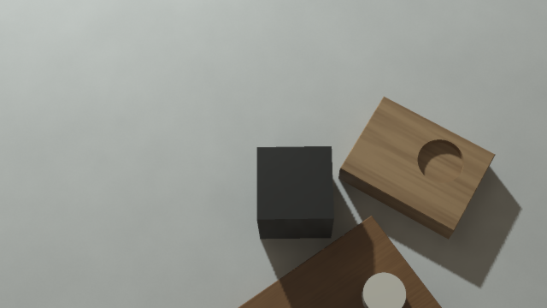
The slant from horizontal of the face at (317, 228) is 90 degrees.
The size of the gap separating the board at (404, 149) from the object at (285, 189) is 0.005 metres.
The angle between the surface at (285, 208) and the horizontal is 0 degrees.
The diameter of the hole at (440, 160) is 0.026 metres.
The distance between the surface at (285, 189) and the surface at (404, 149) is 0.079 metres.
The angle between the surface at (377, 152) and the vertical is 90 degrees.
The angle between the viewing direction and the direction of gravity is 21 degrees.
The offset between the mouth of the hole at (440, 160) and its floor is 0.005 metres.
